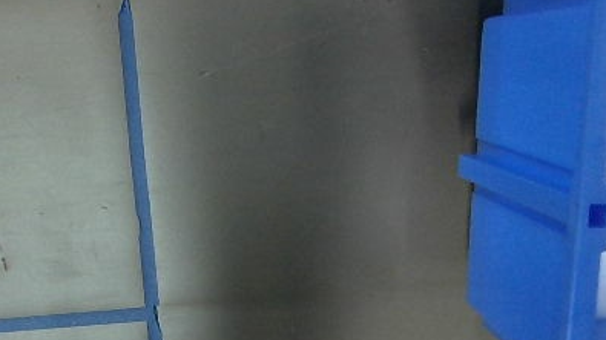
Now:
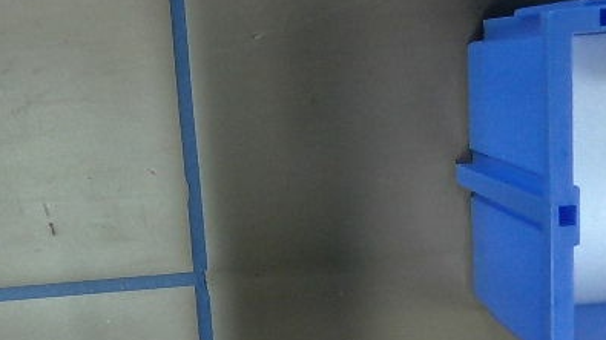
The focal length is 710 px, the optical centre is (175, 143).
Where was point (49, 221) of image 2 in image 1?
[2, 256]
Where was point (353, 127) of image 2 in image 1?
[303, 163]
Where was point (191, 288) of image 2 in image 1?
[142, 324]
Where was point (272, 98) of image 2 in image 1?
[222, 134]
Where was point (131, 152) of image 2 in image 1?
[82, 187]
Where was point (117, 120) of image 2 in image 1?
[69, 155]
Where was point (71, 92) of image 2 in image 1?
[23, 128]
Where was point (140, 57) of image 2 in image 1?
[91, 93]
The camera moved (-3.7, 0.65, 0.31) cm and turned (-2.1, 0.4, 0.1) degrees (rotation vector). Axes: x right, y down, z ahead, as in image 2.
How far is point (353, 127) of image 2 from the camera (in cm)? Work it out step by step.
Same point in image 1: (303, 163)
Lens distortion: small
With the camera's turn undone = (303, 163) rotated by (2.1, -0.4, -0.1) degrees = (298, 137)
Parallax in x = 298 - 353 = -55 px
Pixels from centre = 298 - 175 = 123 px
Depth = (focal length * move right - pixels from centre * move ahead) / parallax = (710 * (-3.7) - 123 * 0.31) / (-55) = (-2627 - 38.13) / (-55) = -2665.13 / (-55) = 48.5 cm
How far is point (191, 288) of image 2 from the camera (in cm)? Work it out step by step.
Same point in image 1: (142, 324)
Lens distortion: small
With the camera's turn undone = (142, 324) rotated by (2.1, -0.4, -0.1) degrees = (138, 297)
Parallax in x = 138 - 191 = -53 px
Pixels from centre = 138 - 175 = -37 px
Depth = (focal length * move right - pixels from centre * move ahead) / parallax = (710 * (-3.7) - (-37) * 0.31) / (-53) = (-2627 - (-11.47)) / (-53) = -2615.53 / (-53) = 49.3 cm
